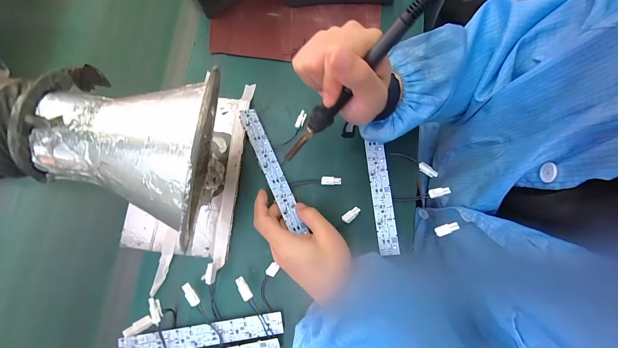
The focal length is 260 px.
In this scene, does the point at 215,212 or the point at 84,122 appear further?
the point at 215,212

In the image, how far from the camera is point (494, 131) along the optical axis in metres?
0.346

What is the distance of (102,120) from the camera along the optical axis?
20.6 cm

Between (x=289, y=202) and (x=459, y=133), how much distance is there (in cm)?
28.3

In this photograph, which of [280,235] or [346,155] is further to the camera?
[346,155]

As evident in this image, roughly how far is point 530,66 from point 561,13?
5.5 cm

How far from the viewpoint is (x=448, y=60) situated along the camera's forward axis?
299 mm

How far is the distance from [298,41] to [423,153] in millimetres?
297

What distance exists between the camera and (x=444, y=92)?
0.296 m

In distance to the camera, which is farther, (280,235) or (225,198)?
(225,198)

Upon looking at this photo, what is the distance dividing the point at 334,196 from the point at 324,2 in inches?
11.74

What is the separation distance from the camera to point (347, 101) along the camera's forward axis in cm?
23.7

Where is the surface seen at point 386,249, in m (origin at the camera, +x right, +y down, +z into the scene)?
(0.097, 0.094, 0.326)

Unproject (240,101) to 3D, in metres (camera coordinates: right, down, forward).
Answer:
(-0.097, -0.103, 0.373)

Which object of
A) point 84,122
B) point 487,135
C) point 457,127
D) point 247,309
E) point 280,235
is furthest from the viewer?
point 457,127

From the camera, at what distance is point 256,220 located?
287mm

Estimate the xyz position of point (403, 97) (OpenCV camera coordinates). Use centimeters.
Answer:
(10.7, -8.6, 29.5)

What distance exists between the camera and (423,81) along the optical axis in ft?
0.953

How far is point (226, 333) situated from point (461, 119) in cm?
42.9

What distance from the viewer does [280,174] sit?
0.335 meters

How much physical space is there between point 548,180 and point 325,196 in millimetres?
236

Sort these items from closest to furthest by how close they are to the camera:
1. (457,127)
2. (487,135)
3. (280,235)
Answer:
1. (280,235)
2. (487,135)
3. (457,127)

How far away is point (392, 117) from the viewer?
305mm
